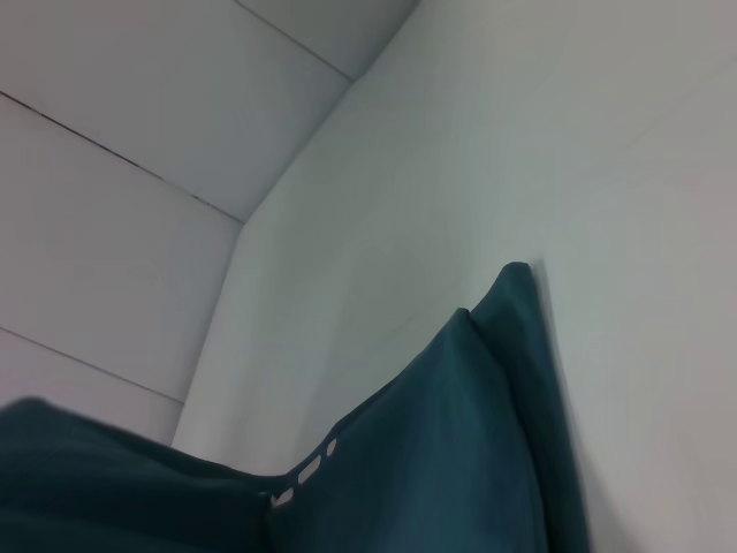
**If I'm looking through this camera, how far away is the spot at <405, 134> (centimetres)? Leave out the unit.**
72.9

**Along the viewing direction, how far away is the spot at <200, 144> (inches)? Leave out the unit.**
45.0

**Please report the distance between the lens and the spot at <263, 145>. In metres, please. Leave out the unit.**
1.141

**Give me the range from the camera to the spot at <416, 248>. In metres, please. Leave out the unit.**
0.568

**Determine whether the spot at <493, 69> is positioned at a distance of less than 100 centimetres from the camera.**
Yes

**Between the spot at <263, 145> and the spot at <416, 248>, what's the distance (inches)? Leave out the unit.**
25.3

